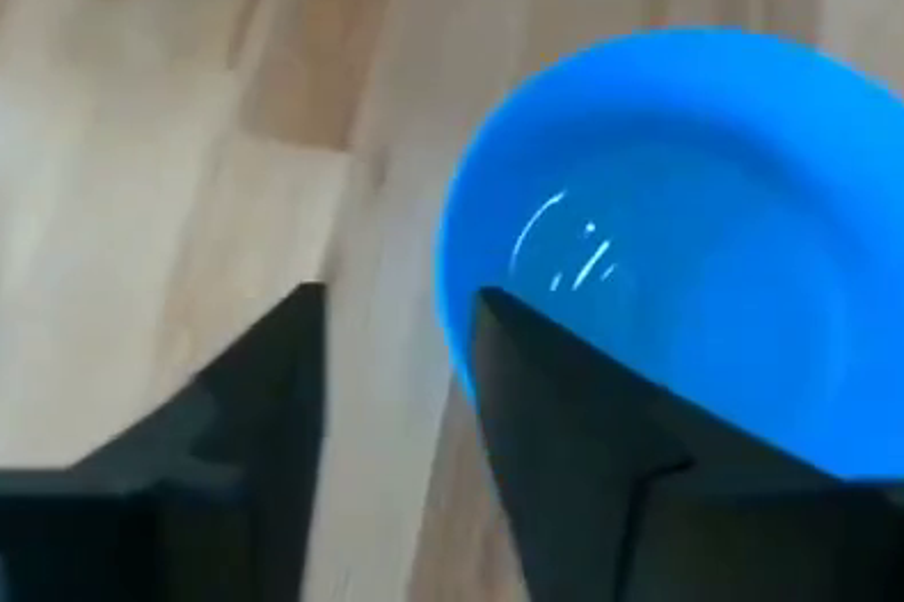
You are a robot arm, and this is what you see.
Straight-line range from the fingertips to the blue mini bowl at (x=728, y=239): 5.0 in.
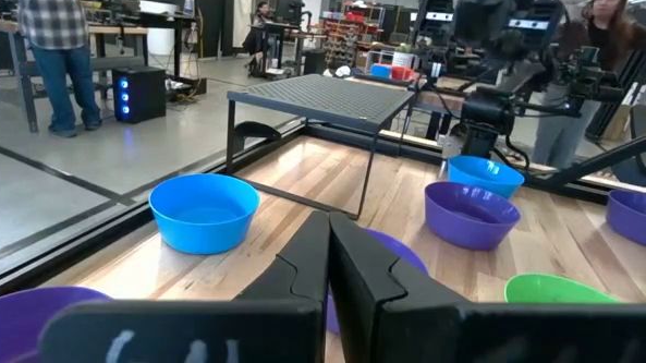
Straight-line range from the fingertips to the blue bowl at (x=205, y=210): 13.5 in.
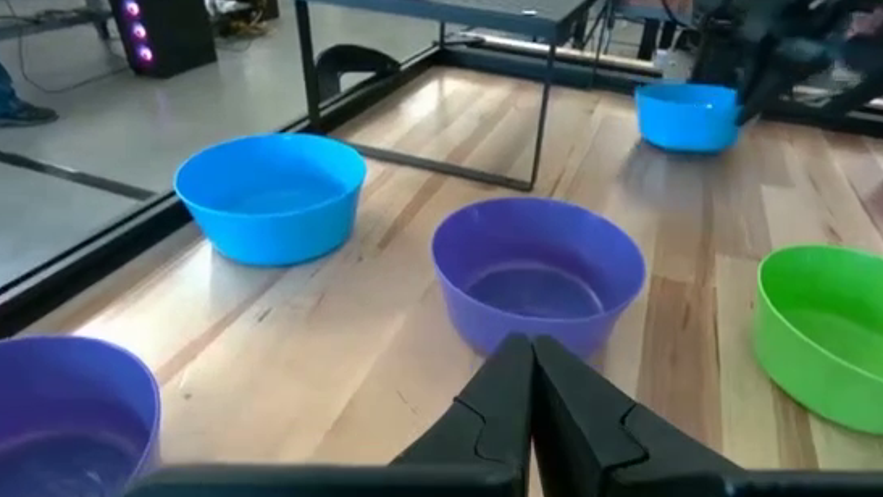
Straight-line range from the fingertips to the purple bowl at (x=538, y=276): 9.0 in.
